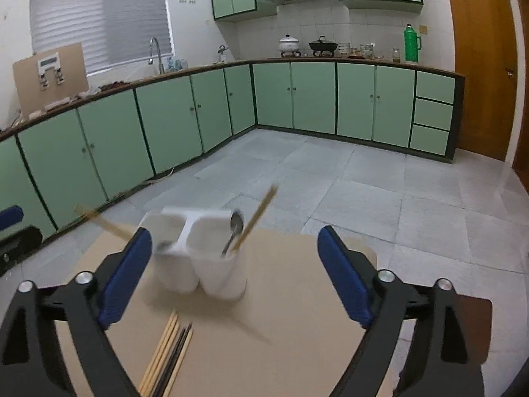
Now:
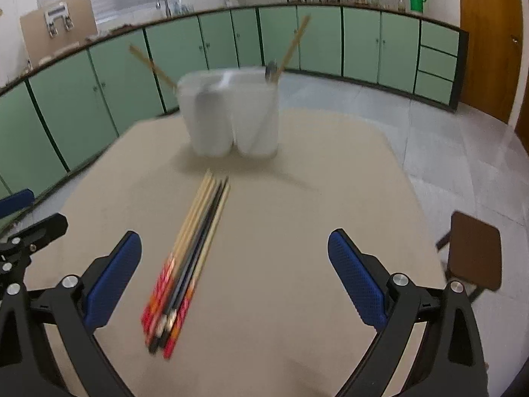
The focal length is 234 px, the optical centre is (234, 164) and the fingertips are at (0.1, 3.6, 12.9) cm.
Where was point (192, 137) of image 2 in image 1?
[159, 271]
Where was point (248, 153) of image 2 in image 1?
[214, 294]
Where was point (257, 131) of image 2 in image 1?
[223, 280]
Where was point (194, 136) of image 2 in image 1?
[161, 271]
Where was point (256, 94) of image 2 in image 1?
[220, 257]
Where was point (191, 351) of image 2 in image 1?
out of view
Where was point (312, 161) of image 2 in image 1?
[279, 305]
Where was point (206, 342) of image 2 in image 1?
out of view
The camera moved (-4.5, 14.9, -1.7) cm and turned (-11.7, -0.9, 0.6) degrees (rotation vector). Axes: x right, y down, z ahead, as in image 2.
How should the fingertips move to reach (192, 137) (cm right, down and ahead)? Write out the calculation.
Same point in image 1: (159, 271)
Lens distortion: too large to triangulate
Depth by eye: about 37.2 cm
Right of the camera: about -6.9 cm
Down from the camera: about -4.4 cm
From the fingertips = (right, down, depth) - fingertips = (-6.9, -4.4, 37.2) - (0.1, 3.6, 12.9) = (-7.0, -8.0, 24.3) cm
Would the fingertips close on that exact spot? no
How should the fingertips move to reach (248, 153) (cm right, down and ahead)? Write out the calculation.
Same point in image 1: (214, 294)
Lens distortion: too large to triangulate
Depth by eye: about 36.7 cm
Right of the camera = (x - centre x) * depth / focal length = (248 - 234) * 36.7 / 234 = 2.2 cm
Down from the camera = (y - centre y) * depth / focal length = (153 - 164) * 36.7 / 234 = -1.7 cm
From the fingertips = (right, down, depth) - fingertips = (2.2, -1.7, 36.7) - (0.1, 3.6, 12.9) = (2.1, -5.3, 23.8) cm
Would the fingertips close on that exact spot? no
